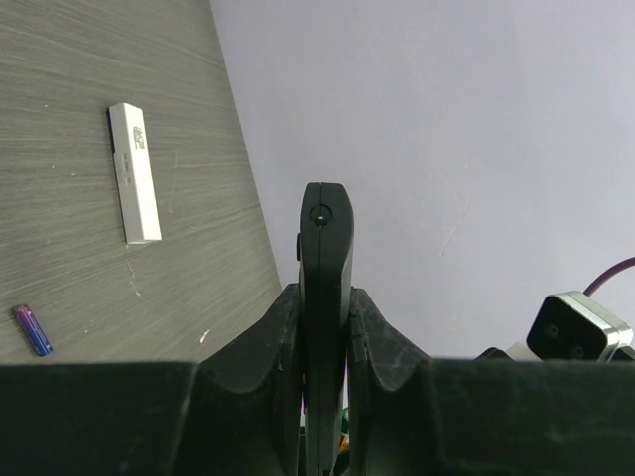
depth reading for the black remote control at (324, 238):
107mm
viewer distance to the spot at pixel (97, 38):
483mm
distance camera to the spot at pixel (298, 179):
823mm
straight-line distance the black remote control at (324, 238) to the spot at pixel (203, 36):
738mm
